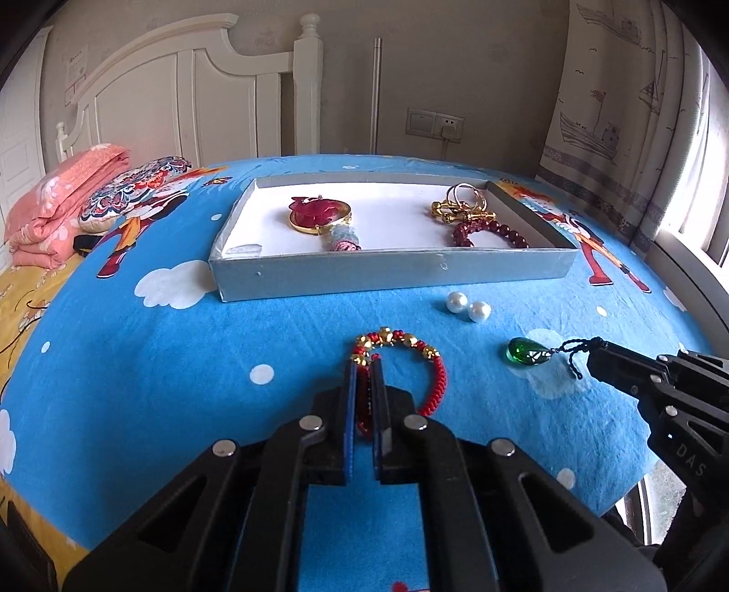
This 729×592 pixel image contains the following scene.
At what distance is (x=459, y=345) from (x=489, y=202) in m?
0.25

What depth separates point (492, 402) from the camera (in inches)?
4.97

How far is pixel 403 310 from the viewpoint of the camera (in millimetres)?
176

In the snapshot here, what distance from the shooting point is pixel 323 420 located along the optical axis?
78 mm

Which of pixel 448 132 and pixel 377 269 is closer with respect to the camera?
pixel 377 269

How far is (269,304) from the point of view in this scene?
0.565 ft

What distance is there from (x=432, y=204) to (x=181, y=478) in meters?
0.31

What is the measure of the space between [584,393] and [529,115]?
36.49 inches

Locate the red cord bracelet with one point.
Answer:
(401,364)

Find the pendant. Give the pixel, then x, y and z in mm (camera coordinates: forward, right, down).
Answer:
(529, 353), at (142, 97, 31)

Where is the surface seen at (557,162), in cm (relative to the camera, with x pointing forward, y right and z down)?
(51.1, 47.7, -33.9)

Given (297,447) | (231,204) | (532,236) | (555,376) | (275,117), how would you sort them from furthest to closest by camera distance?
(275,117), (231,204), (532,236), (555,376), (297,447)

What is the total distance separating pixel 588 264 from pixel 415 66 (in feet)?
2.47

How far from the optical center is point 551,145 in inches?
20.34

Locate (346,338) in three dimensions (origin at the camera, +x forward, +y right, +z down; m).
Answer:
(0.156, -0.010, 0.022)

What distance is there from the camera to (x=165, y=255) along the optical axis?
0.21m

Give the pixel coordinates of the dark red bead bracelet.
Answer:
(494, 227)

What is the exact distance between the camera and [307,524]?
8.1 cm

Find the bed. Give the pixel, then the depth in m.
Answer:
[159,364], 0.128 m

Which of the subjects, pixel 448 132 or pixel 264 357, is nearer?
pixel 264 357

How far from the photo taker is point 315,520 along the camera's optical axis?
0.272ft
